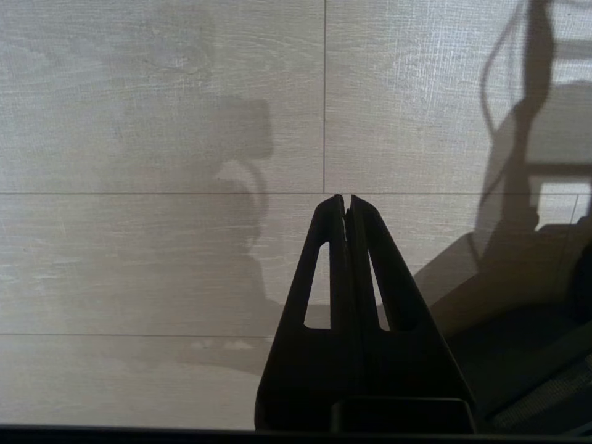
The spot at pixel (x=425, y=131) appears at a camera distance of 41.2 cm.
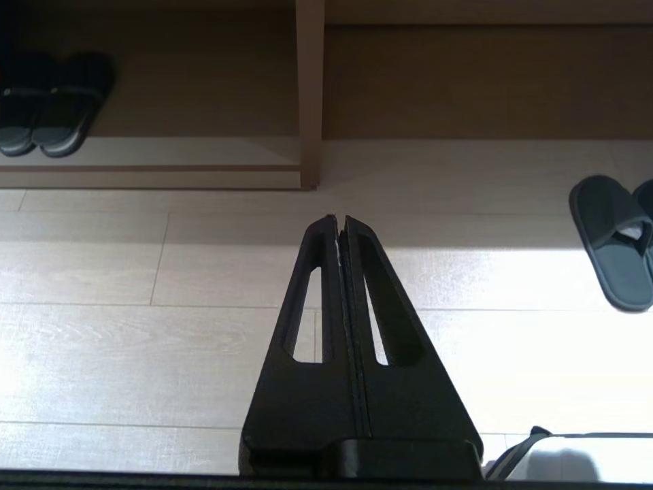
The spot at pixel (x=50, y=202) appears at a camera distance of 85.3 cm.
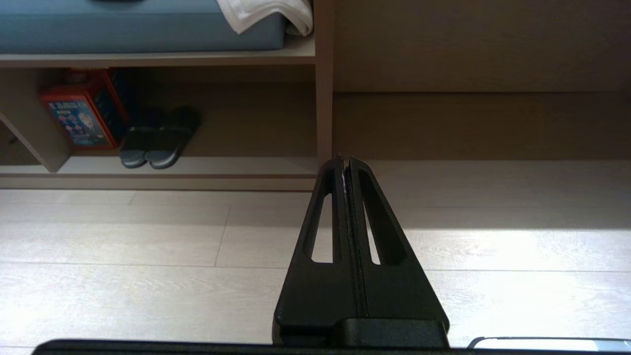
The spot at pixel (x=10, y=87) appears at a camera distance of 79.9 cm.
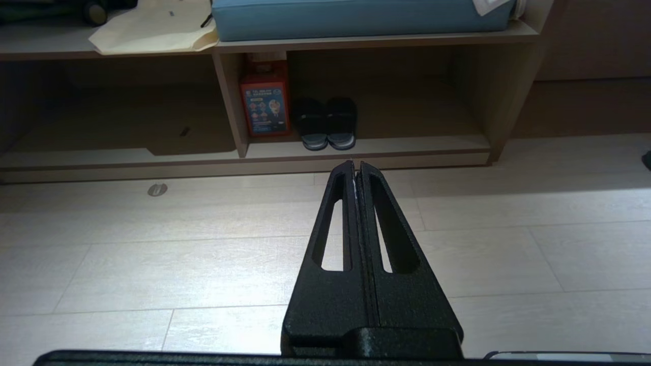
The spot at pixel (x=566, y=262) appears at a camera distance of 83.8 cm.
